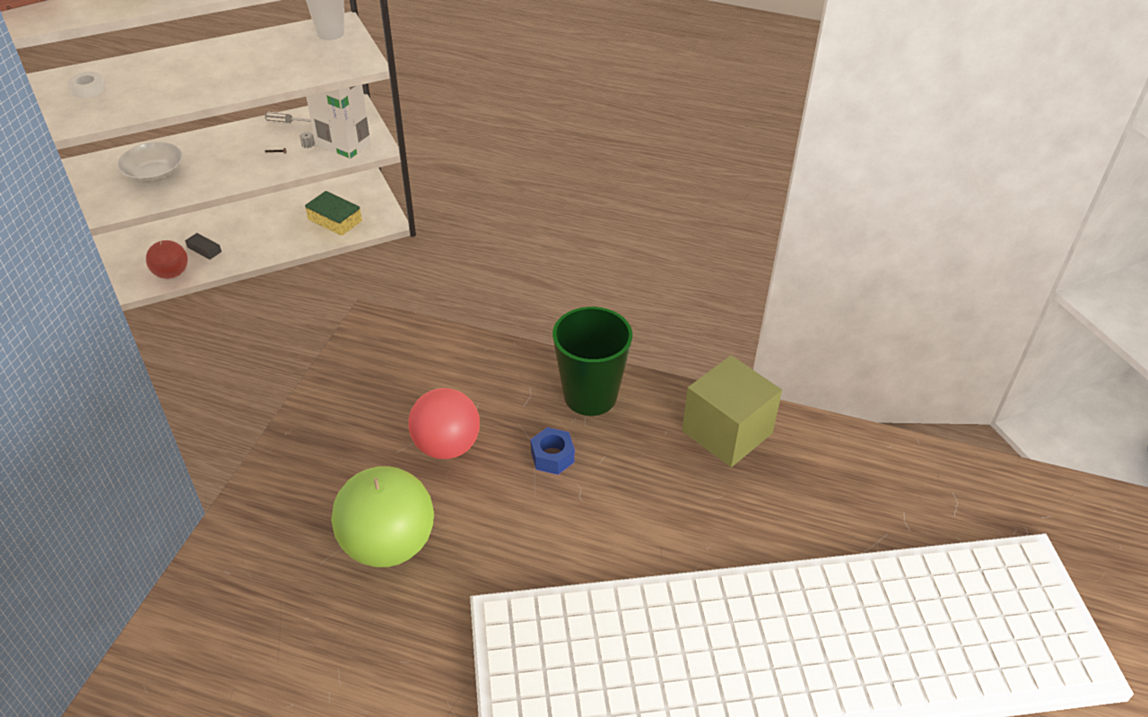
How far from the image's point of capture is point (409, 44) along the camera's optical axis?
2.803 metres

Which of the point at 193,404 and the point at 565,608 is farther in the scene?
the point at 193,404

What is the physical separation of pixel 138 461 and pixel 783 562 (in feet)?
2.672

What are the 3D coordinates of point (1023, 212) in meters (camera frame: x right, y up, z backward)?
(0.663, 0.215, -1.522)

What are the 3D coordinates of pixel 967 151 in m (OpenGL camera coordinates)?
(0.551, 0.290, -1.447)

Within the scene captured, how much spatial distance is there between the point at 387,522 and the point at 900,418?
133.6 cm

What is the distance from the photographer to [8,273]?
959mm

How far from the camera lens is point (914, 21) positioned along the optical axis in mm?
1309

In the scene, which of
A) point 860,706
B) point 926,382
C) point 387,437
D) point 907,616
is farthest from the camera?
point 926,382

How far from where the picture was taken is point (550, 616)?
0.721 m

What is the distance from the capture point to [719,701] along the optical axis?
26.73 inches

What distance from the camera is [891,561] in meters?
0.754

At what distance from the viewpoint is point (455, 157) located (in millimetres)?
2431

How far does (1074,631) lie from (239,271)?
177.1 centimetres

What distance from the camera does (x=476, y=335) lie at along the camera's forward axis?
3.084 ft

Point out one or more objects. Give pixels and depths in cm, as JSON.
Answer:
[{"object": "ball", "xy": [444, 423], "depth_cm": 80.0}, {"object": "block", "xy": [731, 410], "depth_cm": 80.7}]

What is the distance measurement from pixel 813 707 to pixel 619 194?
69.39 inches

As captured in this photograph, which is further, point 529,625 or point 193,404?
point 193,404
